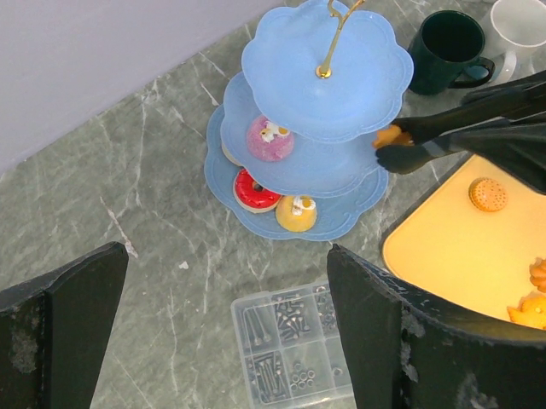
Distance of the three-tier stand @ (323, 175) from the gripper fingertips? (in millimeters)
Answer:
about 301 millimetres
How much reach is still needed along the approach axis to get level with the yellow cake @ (295, 211)? (in millimeters)
Answer:
about 216 millimetres
What's the camera depth reading for the pink cake @ (270, 138)? (in millimeters)
Answer:
about 402 millimetres
Which way, and how far, should the hand shift sideways to be centered on the yellow cake @ (295, 211)? (in millimeters)
Answer:
76 millimetres right
how far sideways is the pink cake @ (270, 138) from the tool tip
(in millimeters)
Answer:
37 millimetres right
Teleop check — nudging the hand 270 millimetres forward, would it still be short of the small orange treat @ (390, 135)? True or false?
Answer:
false
